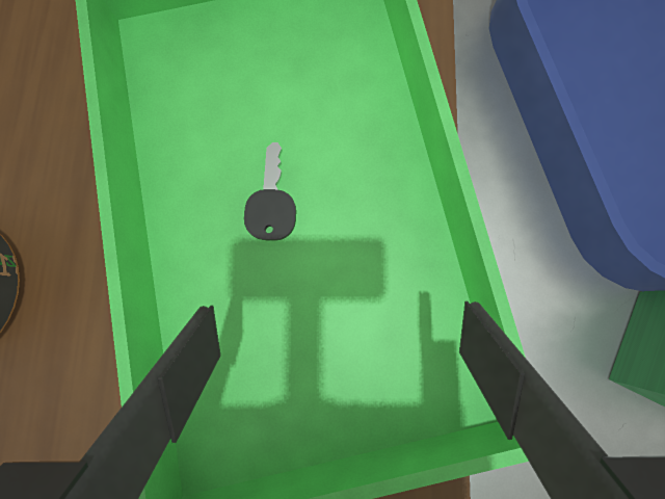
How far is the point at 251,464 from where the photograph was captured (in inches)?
6.10

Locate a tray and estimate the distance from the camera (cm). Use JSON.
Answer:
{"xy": [321, 297], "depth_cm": 16.7}

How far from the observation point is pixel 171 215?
0.572ft

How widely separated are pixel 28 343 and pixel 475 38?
28.2cm

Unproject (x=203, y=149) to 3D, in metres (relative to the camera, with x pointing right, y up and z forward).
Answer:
(-0.068, 0.052, 0.180)

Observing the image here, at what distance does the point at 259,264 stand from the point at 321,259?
1.21 inches

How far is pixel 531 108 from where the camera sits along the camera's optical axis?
0.575 feet

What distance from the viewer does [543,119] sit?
169 millimetres

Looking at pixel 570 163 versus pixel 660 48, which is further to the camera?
pixel 660 48

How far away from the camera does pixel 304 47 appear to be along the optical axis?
189mm

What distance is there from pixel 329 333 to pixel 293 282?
30mm

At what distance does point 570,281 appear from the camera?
170 mm

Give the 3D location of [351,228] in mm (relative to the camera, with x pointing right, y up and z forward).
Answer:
(10, 11, 172)

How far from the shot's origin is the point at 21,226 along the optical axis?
0.583 feet

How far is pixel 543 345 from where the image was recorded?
16.5cm

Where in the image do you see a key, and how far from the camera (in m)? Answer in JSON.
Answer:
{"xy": [270, 203], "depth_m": 0.171}

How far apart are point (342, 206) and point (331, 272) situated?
34 millimetres
